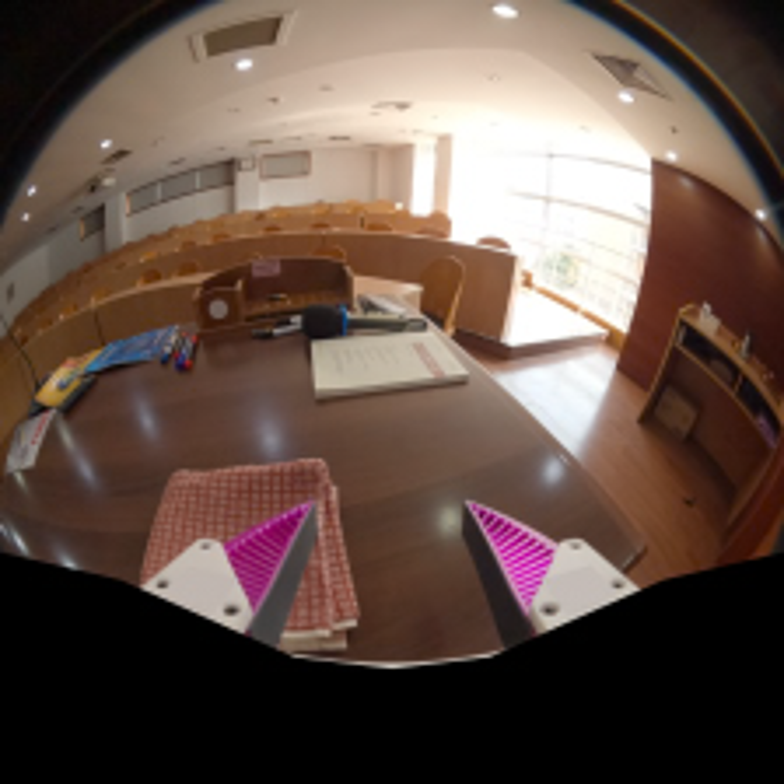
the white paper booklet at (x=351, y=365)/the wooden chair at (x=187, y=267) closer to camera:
The white paper booklet
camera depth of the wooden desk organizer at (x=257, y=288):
710 mm
